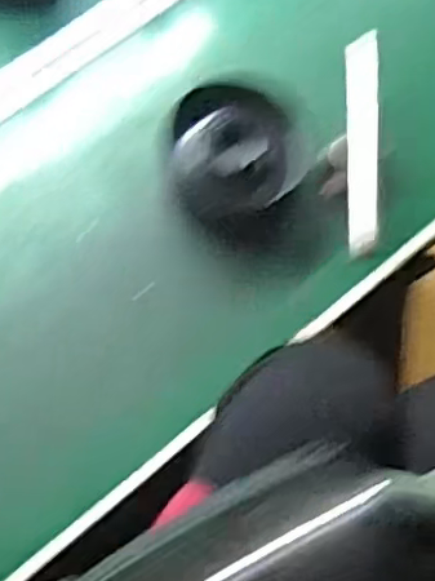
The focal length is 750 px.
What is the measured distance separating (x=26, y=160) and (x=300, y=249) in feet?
0.981

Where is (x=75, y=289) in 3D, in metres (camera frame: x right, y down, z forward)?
(-0.126, -0.001, 0.663)

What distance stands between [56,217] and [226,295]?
0.168 metres

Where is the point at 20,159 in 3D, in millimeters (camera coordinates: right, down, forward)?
(-200, -133, 750)

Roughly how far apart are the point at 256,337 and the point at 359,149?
0.607ft

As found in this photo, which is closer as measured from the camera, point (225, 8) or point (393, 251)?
point (393, 251)

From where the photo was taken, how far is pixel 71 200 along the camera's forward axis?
67.4cm

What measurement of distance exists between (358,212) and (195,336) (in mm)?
179

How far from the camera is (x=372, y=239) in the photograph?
2.016 feet

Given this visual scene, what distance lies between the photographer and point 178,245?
2.154 ft

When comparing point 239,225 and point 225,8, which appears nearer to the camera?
point 239,225

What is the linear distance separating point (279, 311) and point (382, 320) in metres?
0.093

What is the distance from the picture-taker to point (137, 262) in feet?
2.162

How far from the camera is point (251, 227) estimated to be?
0.652 m

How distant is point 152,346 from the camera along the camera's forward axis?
67.7 centimetres

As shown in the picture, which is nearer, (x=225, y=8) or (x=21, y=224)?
(x=21, y=224)

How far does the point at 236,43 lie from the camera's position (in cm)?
78.7

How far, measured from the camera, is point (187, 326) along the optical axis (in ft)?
2.196

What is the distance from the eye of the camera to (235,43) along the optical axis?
2.580 ft

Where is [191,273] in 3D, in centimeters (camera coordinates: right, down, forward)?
(-2.3, -1.5, 65.8)

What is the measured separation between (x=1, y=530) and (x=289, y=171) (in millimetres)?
606
